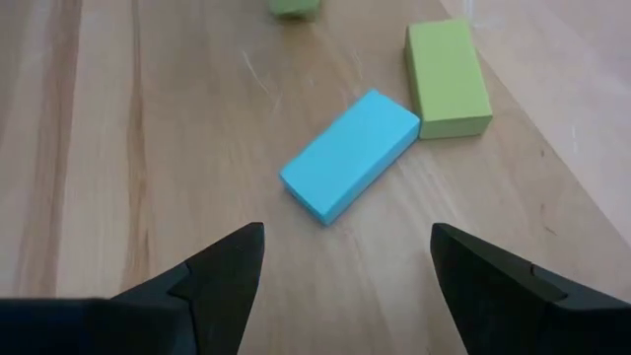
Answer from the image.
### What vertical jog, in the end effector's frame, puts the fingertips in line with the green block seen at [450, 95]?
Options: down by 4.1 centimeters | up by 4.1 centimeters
up by 4.1 centimeters

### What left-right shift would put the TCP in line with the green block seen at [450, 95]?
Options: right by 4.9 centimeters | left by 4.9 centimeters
right by 4.9 centimeters

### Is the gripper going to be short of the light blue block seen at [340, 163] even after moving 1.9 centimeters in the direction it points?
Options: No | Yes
Yes

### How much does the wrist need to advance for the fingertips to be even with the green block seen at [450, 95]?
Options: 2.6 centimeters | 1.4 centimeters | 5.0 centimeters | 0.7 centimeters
5.0 centimeters

